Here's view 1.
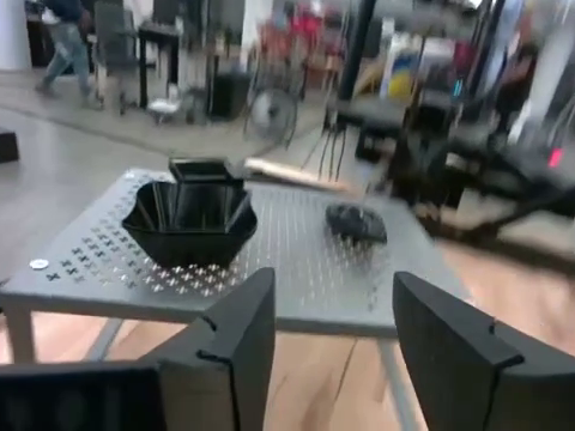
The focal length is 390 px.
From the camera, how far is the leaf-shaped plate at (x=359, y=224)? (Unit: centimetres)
38.6
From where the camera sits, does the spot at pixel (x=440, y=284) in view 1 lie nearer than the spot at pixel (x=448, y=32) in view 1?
Yep
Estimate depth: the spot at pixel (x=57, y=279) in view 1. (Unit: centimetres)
27.3
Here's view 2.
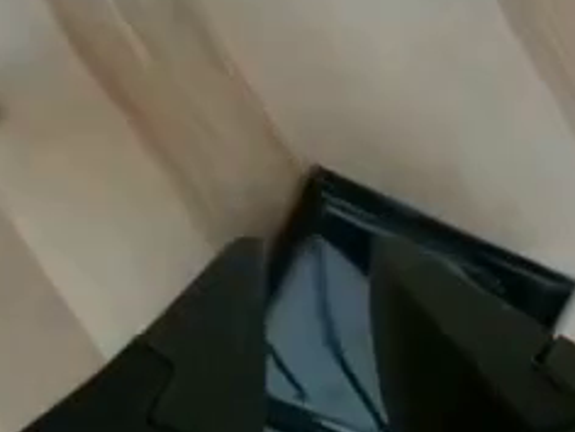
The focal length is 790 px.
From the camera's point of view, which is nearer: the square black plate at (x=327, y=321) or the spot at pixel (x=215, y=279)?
spot at pixel (x=215, y=279)
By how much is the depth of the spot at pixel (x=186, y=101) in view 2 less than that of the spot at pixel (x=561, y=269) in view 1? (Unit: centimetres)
60.3
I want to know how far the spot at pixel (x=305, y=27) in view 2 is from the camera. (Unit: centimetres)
16.3
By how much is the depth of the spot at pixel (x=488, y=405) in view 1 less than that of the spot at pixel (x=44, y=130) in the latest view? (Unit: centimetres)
10.3
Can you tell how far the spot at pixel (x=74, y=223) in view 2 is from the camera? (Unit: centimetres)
16.8
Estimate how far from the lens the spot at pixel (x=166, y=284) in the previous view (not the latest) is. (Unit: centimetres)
28.2
